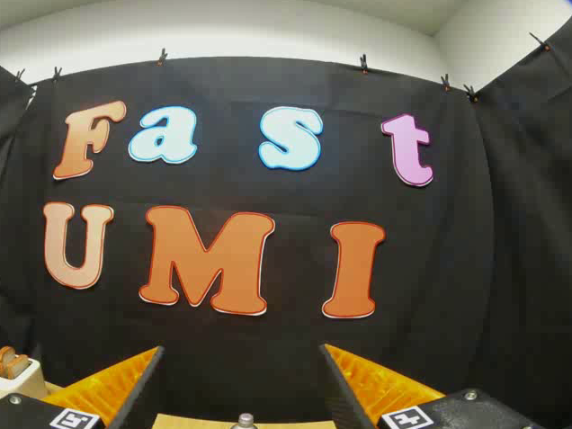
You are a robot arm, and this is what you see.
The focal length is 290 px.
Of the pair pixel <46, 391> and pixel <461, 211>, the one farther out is pixel <461, 211>.
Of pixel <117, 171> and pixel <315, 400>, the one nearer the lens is pixel <315, 400>.
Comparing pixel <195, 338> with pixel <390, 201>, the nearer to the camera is pixel <195, 338>.
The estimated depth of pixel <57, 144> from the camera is 31.1 inches.
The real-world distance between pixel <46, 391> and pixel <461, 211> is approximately 52.6 inches.
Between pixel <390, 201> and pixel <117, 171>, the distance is 32.0 inches.
